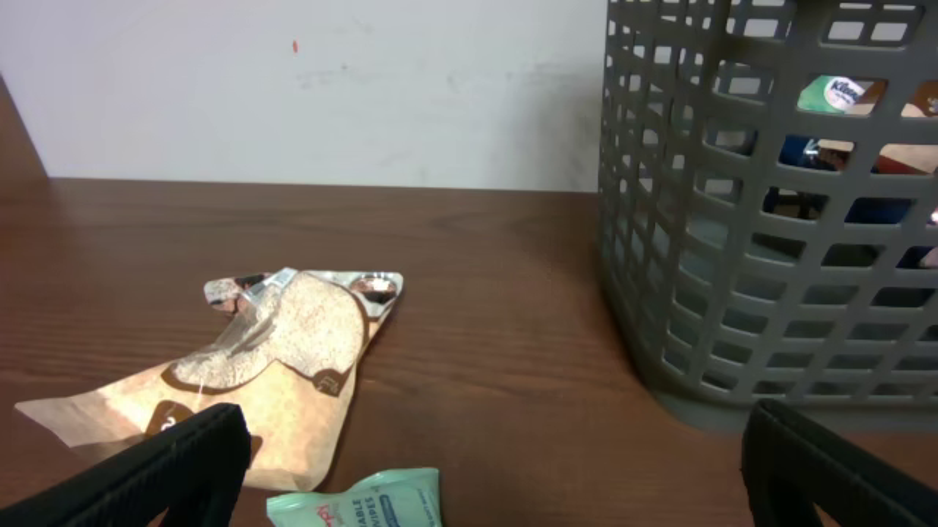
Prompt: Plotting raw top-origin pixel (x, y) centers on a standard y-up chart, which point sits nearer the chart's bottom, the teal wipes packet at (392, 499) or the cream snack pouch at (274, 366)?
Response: The cream snack pouch

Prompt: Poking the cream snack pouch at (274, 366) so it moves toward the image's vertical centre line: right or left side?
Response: Left

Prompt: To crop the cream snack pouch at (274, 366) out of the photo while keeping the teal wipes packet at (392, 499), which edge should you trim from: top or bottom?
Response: Top

